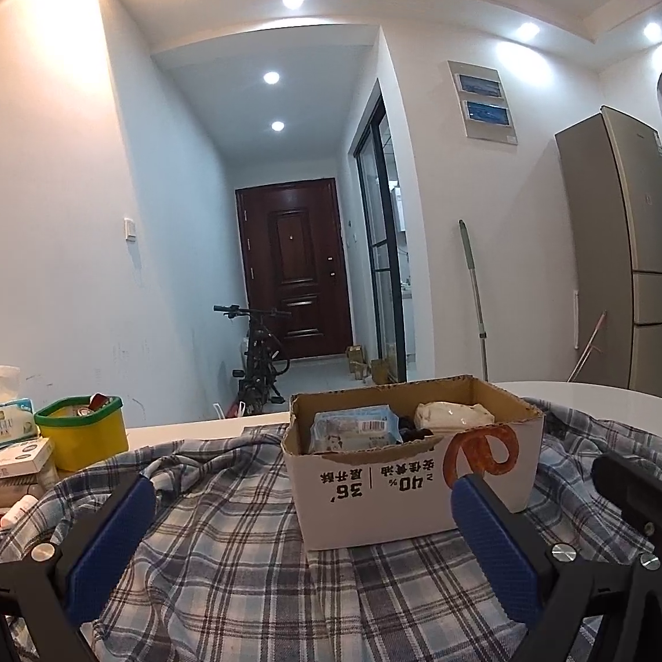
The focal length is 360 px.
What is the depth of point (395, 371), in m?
2.823
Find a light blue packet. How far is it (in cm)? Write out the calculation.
Position in the image: (350, 428)
Edges: (311, 435), (397, 425)
Apparent span = sqrt((397 - 311)**2 + (435 - 425)**2) = 87 px
True span ~ 7.5 cm
Distance from the camera = focal length * true span / apparent span = 360 * 7.5 / 87 = 31.0 cm
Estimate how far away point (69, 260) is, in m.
0.843
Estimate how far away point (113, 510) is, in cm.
8.4
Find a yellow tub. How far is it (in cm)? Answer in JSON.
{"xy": [82, 433], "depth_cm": 40.8}
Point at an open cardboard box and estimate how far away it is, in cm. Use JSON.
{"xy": [414, 480], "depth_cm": 25.2}
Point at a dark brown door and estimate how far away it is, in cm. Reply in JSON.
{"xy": [293, 271], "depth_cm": 411.2}
